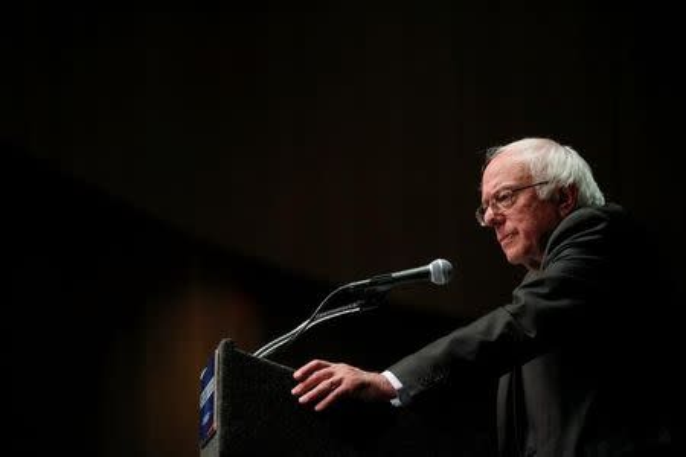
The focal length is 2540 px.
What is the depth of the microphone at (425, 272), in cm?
514.4
